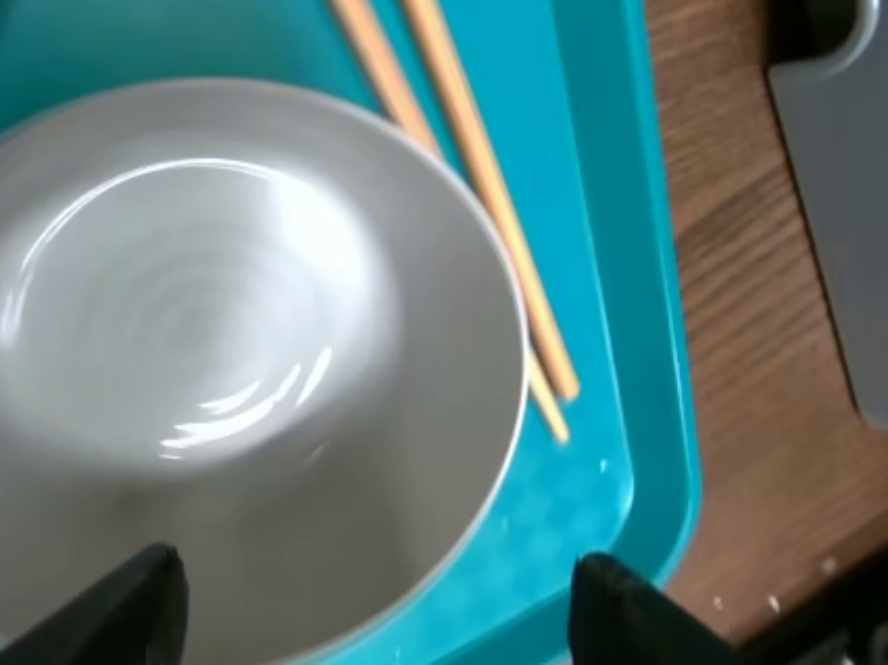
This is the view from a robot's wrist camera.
Could the gripper sweep through the whole right half of the photo and hit the part of the teal tray near 94,26?
Answer: no
Sweeping sideways from the photo's centre, which direction gets you to the bowl near 186,347 before you hit the edge, right or left?
Answer: left
If this image were displayed normally, would the part of the teal tray near 94,26 show up on the right or left half?
Answer: left
Splitting the image down the middle and listing items per half, on which half's list, left or right, does the bowl near 186,347 appear?
Answer: left
